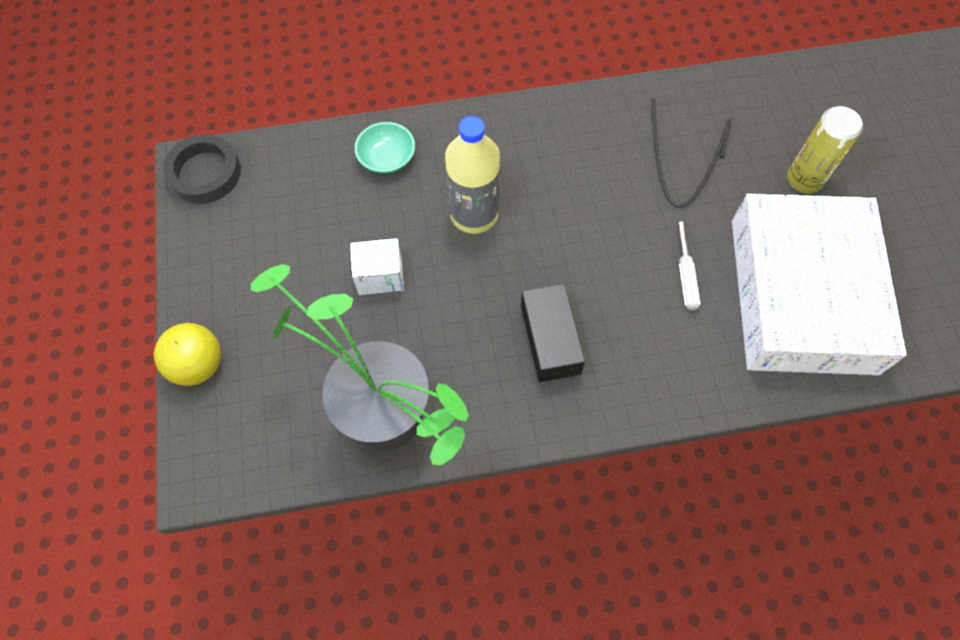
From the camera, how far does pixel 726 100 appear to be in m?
1.18

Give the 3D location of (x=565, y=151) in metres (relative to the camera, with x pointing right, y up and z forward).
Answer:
(0.127, 0.251, 1.140)

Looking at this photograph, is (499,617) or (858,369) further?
(499,617)

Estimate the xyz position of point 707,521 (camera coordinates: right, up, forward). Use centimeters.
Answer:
(47.9, -42.4, 160.9)

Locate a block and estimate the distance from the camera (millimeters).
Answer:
(552,333), 968 millimeters

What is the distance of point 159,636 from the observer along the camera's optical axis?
5.015 ft

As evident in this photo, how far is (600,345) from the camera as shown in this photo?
1013 millimetres

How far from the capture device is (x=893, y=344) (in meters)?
0.93

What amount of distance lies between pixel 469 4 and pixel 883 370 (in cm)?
165.9

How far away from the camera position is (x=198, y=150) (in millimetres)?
1137

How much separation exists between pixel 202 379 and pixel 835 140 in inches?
34.18

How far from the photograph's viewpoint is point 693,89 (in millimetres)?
1185

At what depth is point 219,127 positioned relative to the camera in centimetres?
203.5

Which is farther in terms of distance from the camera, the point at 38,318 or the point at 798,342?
the point at 38,318

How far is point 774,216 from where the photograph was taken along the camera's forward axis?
1009 millimetres

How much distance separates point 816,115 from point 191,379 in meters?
0.97

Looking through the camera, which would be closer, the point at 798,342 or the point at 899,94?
the point at 798,342

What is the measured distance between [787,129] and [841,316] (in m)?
0.35
